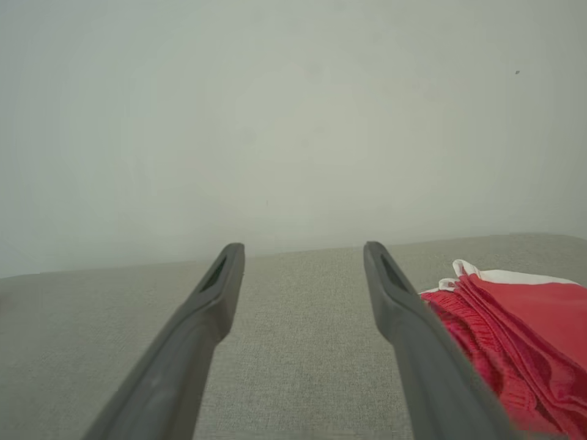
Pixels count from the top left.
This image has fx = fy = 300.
The real-world distance between the point at 12,197 and the point at 82,362 is approximately 569 millimeters.
Of the point at 43,139 and the point at 321,294, the more remote from the camera is the point at 43,139.
Going straight from the point at 2,179 to the point at 321,294 covers 734 millimeters.
By my estimate, the point at 2,179 is 641 millimeters from the camera.
From the lens, the point at 229,71 is about 481 millimeters away.
Of the two, the point at 12,197 and the point at 82,362, the one nearest the camera is the point at 82,362.
